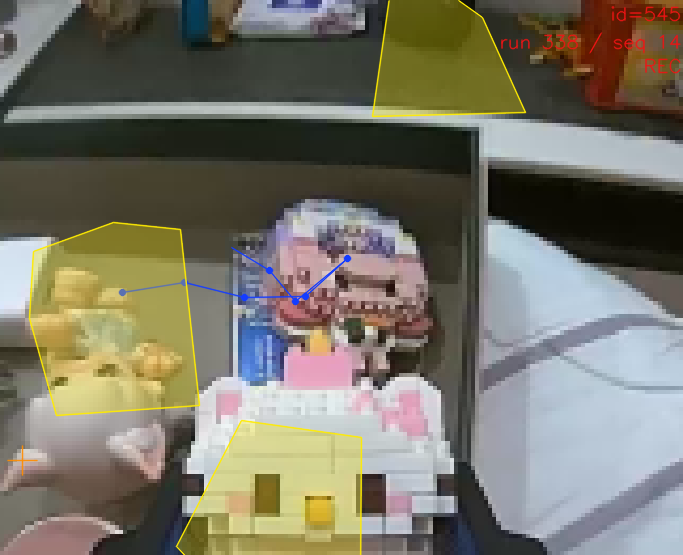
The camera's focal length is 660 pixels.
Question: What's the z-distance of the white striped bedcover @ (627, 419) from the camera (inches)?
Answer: 7.6 in

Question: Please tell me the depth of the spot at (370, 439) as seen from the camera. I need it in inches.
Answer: 3.8 in

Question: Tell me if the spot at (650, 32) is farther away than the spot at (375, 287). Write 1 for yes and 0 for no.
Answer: 1

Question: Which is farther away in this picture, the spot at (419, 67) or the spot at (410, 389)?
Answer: the spot at (419, 67)

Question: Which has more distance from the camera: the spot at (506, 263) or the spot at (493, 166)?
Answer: the spot at (493, 166)

